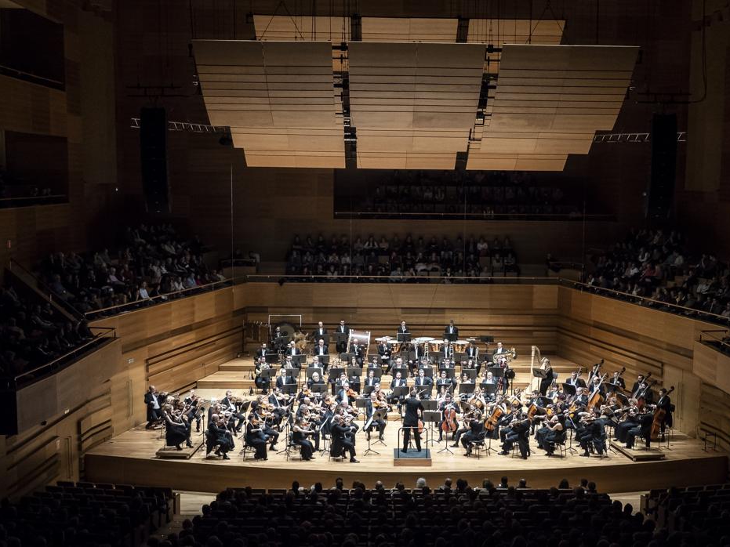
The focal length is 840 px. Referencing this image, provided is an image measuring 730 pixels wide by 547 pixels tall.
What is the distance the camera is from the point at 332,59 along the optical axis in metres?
16.6

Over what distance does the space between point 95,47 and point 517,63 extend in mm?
8826

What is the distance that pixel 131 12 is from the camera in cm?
1985

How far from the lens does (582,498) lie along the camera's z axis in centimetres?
1006

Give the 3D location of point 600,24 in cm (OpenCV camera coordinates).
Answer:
(555, -588, 1972)

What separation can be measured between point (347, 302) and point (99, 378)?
755cm

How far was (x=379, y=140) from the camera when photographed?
60.3 ft

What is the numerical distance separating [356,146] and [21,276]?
8072 millimetres

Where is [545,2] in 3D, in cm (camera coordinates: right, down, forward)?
(417, -627, 1938)

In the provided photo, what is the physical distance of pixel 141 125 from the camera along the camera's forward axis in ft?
48.0

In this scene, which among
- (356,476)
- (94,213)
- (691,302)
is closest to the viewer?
(356,476)

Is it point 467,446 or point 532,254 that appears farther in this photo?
point 532,254

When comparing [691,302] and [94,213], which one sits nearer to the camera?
[691,302]

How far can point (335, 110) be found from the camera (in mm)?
17337

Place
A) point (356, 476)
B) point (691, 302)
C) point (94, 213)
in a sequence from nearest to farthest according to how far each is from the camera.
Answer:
point (356, 476), point (691, 302), point (94, 213)

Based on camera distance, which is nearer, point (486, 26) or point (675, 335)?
point (675, 335)

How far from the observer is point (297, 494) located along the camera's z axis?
402 inches

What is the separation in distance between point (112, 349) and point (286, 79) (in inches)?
243

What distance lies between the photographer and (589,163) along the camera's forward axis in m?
21.4

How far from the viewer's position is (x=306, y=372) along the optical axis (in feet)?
51.4

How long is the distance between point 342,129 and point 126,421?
288 inches

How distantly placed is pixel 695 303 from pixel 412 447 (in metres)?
5.85

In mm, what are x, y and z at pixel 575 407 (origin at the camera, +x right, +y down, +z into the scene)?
(3367, 2147, 13356)
